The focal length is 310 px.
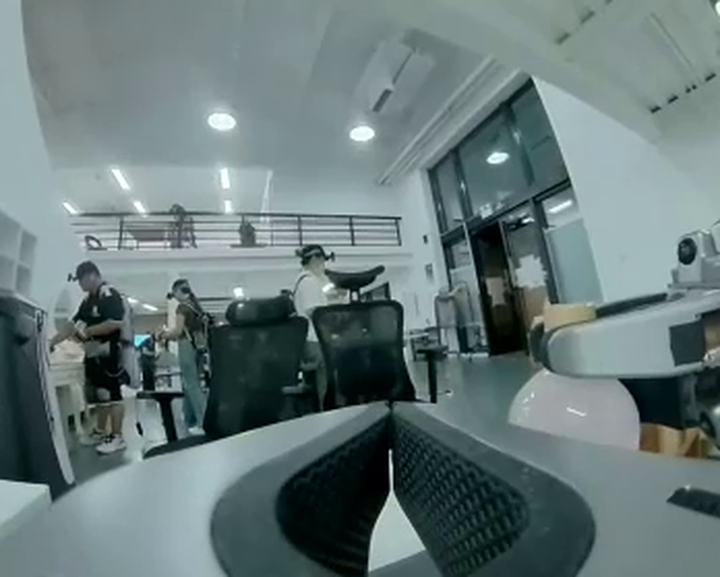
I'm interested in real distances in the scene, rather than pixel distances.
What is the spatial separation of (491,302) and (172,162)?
24.975ft

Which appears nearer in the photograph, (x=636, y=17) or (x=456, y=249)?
(x=636, y=17)

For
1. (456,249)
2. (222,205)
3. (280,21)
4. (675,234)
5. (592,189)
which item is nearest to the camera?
(675,234)

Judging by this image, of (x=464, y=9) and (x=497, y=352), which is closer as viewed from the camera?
(x=464, y=9)

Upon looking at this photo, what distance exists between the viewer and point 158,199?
7058 millimetres

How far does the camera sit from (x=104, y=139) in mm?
5399

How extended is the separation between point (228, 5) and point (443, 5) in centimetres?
432.0

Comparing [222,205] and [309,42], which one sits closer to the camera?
[309,42]

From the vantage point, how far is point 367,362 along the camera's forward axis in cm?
171.2

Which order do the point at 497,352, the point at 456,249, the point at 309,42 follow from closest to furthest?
the point at 309,42, the point at 497,352, the point at 456,249

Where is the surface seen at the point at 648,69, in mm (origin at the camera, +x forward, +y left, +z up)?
(1682, -2509, 1893)

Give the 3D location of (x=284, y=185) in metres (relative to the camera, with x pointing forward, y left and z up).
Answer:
(7.169, 1.837, 2.457)

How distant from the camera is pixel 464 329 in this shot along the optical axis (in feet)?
20.278

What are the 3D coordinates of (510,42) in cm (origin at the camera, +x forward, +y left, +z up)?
(141.5, -88.1, 147.2)

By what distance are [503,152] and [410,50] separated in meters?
2.434

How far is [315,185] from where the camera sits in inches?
287.64

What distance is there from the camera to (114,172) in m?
6.067

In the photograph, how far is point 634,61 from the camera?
1.620 metres

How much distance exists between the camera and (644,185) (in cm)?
263.5

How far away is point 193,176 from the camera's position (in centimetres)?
676.9

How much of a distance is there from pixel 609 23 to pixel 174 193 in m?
8.579

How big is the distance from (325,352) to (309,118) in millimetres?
6047

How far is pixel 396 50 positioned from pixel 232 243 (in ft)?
16.609
